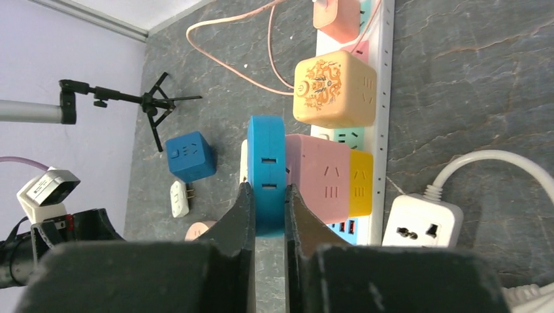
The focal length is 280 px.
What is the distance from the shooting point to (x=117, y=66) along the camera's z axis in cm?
80.3

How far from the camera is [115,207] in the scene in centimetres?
83.6

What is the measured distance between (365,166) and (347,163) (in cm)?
3.8

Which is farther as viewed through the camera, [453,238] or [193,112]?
[193,112]

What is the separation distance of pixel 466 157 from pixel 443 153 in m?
0.027

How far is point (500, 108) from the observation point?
22.5 cm

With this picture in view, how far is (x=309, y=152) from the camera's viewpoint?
0.185 m

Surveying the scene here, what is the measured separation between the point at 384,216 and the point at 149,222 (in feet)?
1.854

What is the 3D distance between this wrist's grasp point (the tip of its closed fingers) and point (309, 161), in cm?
4.4

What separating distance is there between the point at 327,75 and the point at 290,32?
0.195 meters

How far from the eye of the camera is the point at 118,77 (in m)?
0.808

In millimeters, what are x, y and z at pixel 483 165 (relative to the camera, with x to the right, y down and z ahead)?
(170, 6, 229)

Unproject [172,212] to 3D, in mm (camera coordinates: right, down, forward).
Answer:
(-201, 107, 552)

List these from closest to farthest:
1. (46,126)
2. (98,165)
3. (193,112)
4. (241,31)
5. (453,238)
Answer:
(453,238) → (241,31) → (193,112) → (46,126) → (98,165)

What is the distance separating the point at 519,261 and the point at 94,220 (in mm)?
487

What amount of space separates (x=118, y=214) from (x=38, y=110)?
0.482 m

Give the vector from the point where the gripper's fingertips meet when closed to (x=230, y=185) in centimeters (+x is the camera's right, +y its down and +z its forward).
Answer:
(-7.2, 2.9, 31.0)

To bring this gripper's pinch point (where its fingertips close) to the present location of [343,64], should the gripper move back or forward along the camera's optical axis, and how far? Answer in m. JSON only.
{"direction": "forward", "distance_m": 0.076}

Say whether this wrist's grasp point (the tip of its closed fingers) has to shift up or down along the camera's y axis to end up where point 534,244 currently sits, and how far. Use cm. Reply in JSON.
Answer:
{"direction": "down", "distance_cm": 4.7}

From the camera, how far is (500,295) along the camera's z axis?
0.031 m

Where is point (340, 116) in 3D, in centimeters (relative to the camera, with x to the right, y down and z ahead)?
(5.3, -3.4, 23.1)

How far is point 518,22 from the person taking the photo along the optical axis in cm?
22.2

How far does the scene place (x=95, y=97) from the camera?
1.658 feet

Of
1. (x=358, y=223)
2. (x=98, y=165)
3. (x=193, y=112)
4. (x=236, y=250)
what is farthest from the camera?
(x=98, y=165)

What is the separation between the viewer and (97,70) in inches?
30.34

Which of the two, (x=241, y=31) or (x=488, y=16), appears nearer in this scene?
(x=488, y=16)

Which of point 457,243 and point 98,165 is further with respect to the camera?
point 98,165
